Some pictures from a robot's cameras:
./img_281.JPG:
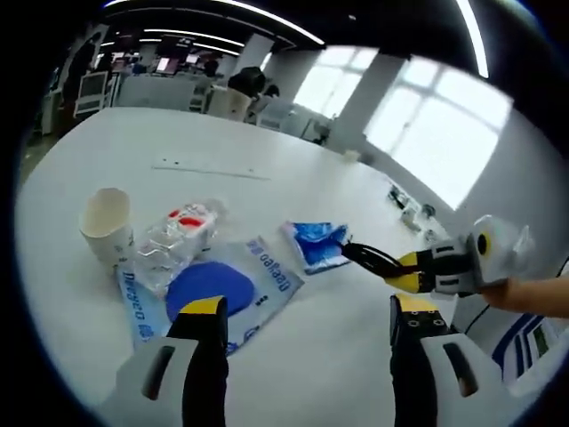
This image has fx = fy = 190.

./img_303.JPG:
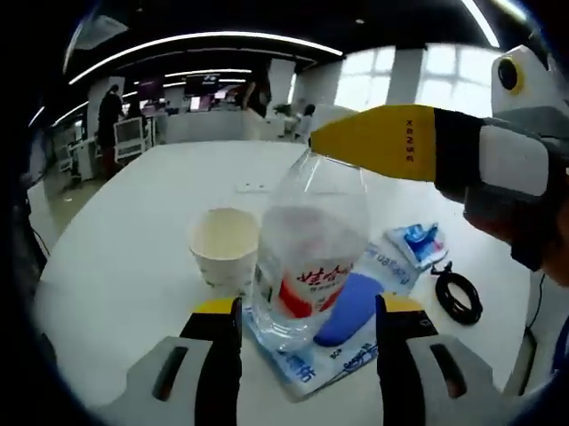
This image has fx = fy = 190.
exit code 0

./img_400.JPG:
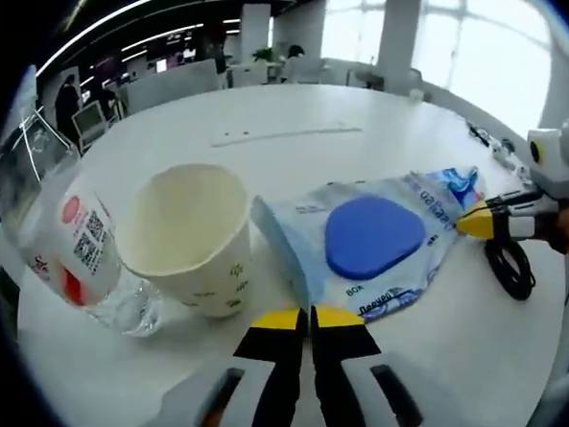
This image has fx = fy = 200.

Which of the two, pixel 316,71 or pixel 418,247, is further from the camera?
pixel 316,71
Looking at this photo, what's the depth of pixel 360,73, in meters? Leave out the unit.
2.249
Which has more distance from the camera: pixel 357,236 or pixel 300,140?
pixel 300,140
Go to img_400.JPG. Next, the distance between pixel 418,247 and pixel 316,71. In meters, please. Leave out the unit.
2.995
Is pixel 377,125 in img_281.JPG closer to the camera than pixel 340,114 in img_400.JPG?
No.
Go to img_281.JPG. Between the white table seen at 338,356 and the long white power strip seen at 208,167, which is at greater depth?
long white power strip
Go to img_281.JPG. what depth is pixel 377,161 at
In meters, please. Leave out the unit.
2.418
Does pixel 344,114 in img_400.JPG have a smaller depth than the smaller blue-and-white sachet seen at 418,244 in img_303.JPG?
No.
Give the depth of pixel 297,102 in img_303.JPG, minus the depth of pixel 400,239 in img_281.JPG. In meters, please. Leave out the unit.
4.751
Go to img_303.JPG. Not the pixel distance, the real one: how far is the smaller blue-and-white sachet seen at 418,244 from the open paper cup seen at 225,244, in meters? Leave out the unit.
0.308
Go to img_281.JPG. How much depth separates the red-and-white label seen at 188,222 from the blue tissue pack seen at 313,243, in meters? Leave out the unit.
0.138
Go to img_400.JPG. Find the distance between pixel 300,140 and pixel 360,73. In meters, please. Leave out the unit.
2.883
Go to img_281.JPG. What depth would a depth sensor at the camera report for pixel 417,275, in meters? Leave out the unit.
0.196
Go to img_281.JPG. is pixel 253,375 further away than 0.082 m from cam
Yes.
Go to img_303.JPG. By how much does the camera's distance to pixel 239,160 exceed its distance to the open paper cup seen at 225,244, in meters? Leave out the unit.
0.424
